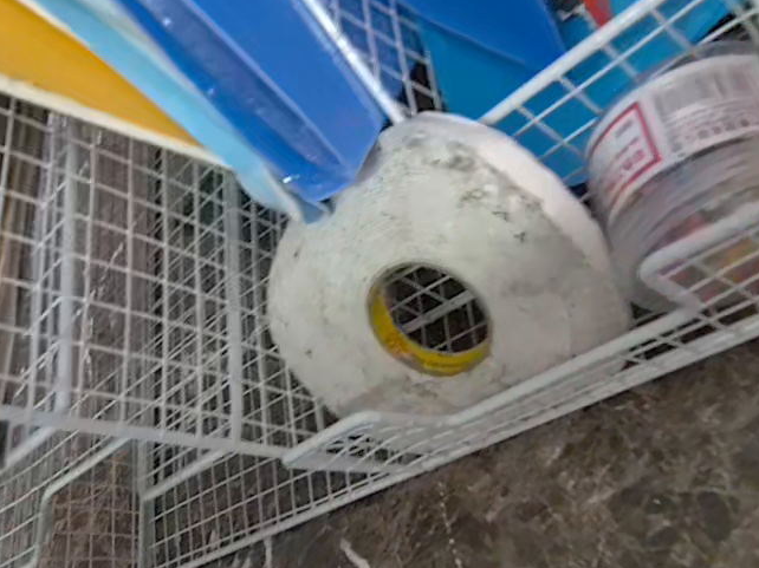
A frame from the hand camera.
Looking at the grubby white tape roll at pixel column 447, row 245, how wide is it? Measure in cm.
I'd estimate 8.1 cm.
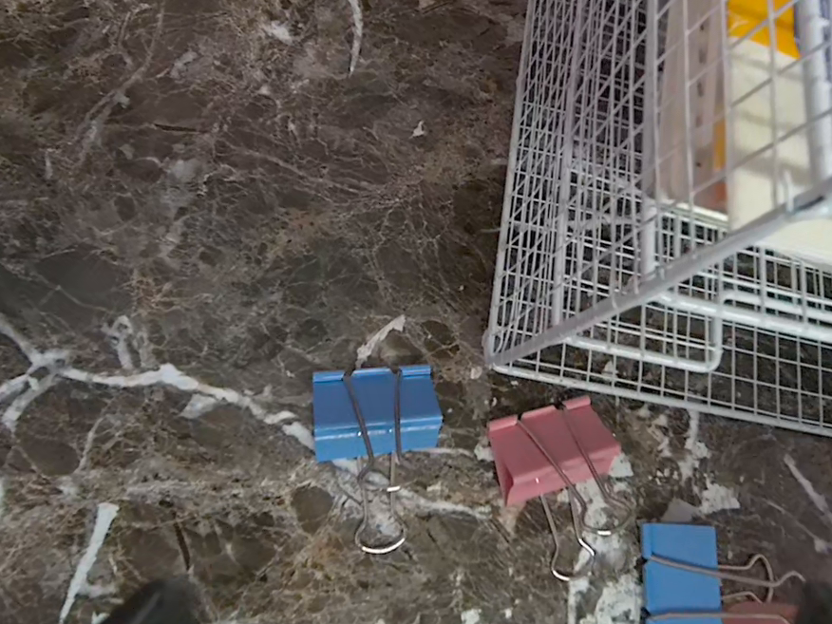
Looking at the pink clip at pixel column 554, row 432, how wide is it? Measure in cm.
I'd estimate 5.2 cm.
